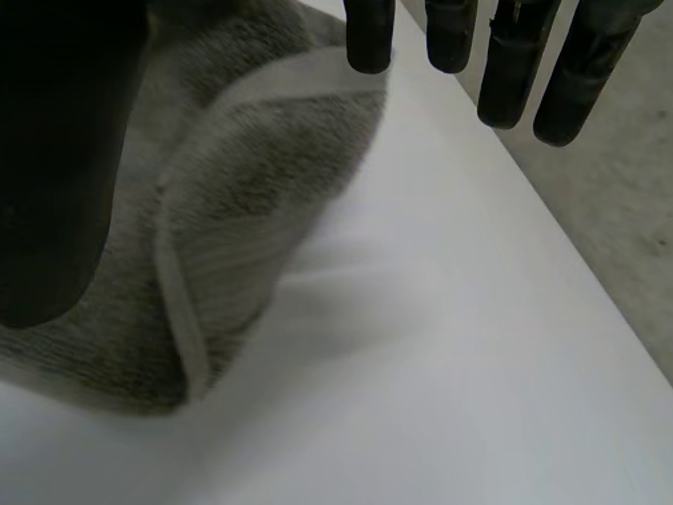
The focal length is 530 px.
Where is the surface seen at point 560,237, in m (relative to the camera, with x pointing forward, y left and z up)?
(0.590, -0.254, 0.017)

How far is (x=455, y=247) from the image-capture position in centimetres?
45.2

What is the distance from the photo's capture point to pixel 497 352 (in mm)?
402

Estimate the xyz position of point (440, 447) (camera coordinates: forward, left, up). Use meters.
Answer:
(0.312, -0.062, -0.117)

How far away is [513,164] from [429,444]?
0.414 m

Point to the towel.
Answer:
(244, 207)

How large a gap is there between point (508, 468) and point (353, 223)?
0.197 metres

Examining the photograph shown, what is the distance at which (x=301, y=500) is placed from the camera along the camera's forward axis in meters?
0.246

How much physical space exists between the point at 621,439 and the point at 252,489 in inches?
13.48

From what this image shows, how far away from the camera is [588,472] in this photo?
1.241ft

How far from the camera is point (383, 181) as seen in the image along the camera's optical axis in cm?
44.2

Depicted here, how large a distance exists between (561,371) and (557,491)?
0.119 metres

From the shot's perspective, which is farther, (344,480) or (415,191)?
(415,191)

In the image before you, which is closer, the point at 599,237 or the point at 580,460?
the point at 580,460

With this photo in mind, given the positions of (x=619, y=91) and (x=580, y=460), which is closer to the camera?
(x=580, y=460)

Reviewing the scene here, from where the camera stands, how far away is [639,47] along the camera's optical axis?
55.2 centimetres

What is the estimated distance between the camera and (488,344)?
401 mm

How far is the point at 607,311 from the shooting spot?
21.80 inches
